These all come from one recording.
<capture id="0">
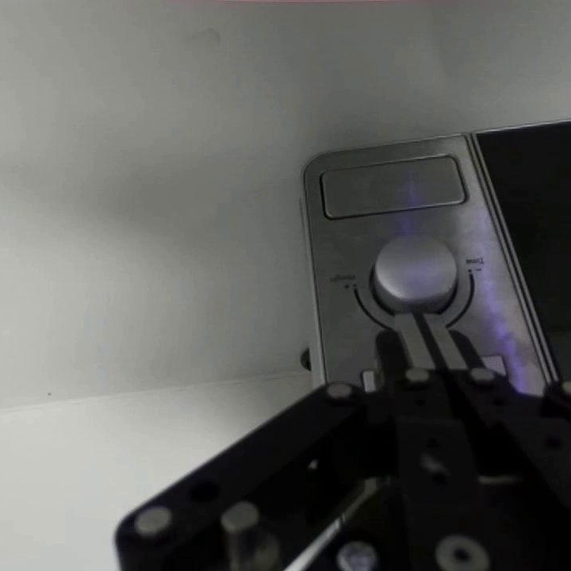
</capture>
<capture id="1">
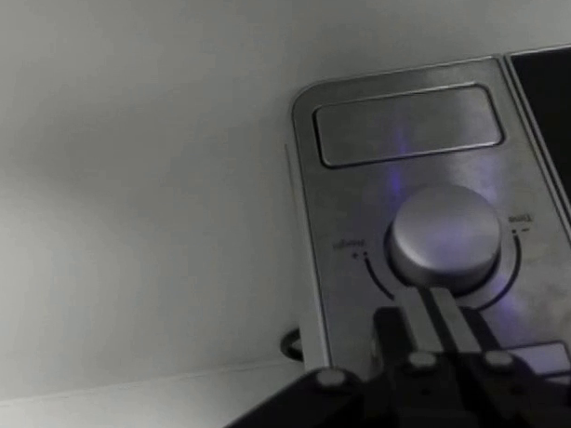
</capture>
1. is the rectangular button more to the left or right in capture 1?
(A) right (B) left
(A) right
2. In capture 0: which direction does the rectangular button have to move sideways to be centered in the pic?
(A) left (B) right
(A) left
